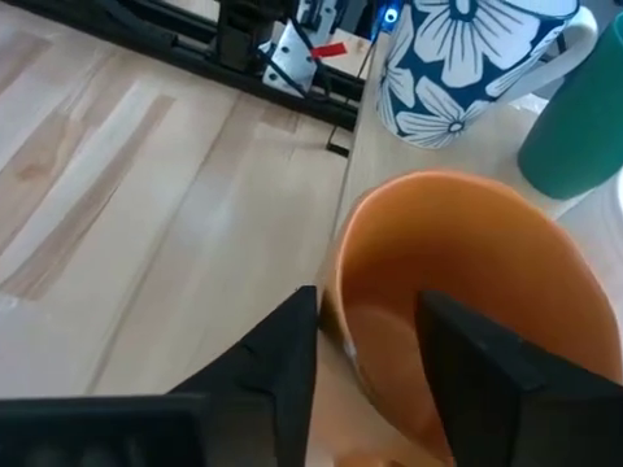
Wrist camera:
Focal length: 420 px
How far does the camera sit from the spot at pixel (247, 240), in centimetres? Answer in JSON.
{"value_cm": 37.8}
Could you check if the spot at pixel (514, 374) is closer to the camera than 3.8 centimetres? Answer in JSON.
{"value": false}
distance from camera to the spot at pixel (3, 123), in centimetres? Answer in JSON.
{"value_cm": 37.7}
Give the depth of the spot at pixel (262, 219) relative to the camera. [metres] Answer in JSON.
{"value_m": 0.393}
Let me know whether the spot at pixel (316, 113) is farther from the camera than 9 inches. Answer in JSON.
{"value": true}
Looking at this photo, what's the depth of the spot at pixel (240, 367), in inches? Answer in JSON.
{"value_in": 2.6}
